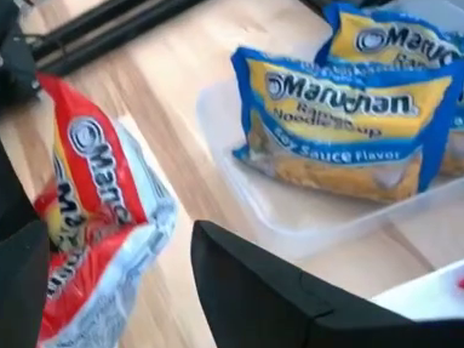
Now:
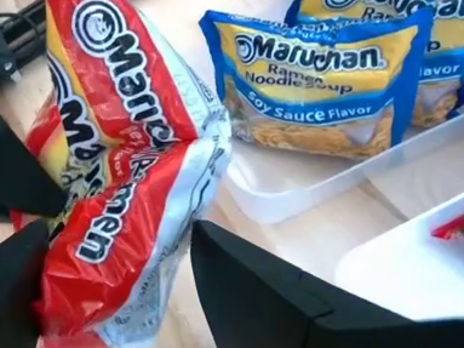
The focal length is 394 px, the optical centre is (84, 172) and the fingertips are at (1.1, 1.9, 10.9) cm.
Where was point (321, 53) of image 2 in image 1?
[352, 97]
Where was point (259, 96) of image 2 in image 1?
[286, 133]
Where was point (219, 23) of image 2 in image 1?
[251, 60]
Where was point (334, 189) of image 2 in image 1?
[358, 231]
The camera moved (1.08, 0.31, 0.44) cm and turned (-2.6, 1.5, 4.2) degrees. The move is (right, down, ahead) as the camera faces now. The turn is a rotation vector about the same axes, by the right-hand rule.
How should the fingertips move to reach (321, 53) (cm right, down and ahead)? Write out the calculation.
In image 1: (352, 97)
Lens distortion: small
Corrected for the turn = (352, 97) rotated by (2.6, -1.5, -4.2) degrees = (333, 61)
Shift in x = 333 - 321 = 12 px
Pixels from centre = 333 - 84 = 249 px
Depth = (focal length * move right - pixels from centre * move ahead) / shift = (394 * 1.08 - 249 * 0.44) / 12 = (425.52 - 109.56) / 12 = 315.96 / 12 = 26.3 cm
Right of the camera: about 16.0 cm
Down from the camera: about -8.0 cm
Offset = (right, down, depth) - fingertips = (16.0, -8.0, 26.3) - (1.1, 1.9, 10.9) = (14.9, -9.9, 15.4) cm
Between the fingers? no
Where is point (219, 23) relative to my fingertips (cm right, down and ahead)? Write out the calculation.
In image 1: (251, 60)
Lens distortion: small
Corrected for the turn = (251, 60) rotated by (2.6, -1.5, -4.2) degrees = (232, 30)
Shift in x = 232 - 219 = 13 px
Pixels from centre = 232 - 84 = 148 px
Depth = (focal length * move right - pixels from centre * move ahead) / shift = (394 * 1.08 - 148 * 0.44) / 13 = (425.52 - 65.12) / 13 = 360.4 / 13 = 27.7 cm
Right of the camera = (x - centre x) * depth / focal length = (219 - 84) * 27.7 / 394 = 9.5 cm
Down from the camera = (y - centre y) * depth / focal length = (23 - 172) * 27.7 / 394 = -10.5 cm
Offset = (right, down, depth) - fingertips = (9.5, -10.5, 27.7) - (1.1, 1.9, 10.9) = (8.4, -12.4, 16.8) cm
Between the fingers? no
